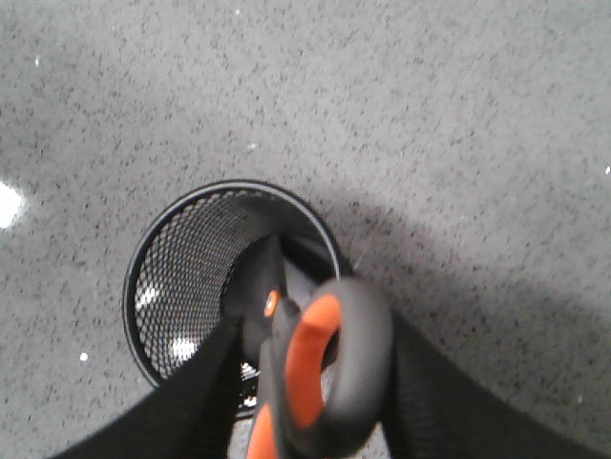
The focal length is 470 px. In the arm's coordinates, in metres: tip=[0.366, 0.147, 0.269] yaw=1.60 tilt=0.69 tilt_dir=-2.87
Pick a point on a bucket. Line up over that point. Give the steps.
Bucket: at (191, 267)
Where the gripper would land: (315, 347)
Error right in the picture ≈ -0.072 m
Error up in the picture ≈ 0.041 m
Picture right, in the arm's axes = (cos(yaw), sin(yaw)) = (cos(1.60), sin(1.60)) = (-0.029, 1.000)
Picture up, in the arm's axes = (-sin(yaw), cos(yaw)) = (-1.000, -0.029)
Move = error right × picture right + error up × picture up = -0.072 × (-0.029, 1.000) + 0.041 × (-1.000, -0.029) = (-0.039, -0.073) m
New position = tip + move = (0.366, 0.147) + (-0.039, -0.073) = (0.327, 0.074) m
Length of the move = √((-0.039)² + (-0.073)²) = 0.083 m
Already lined up (within 0.02 m)? 0.083 ≥ 0.02, so no
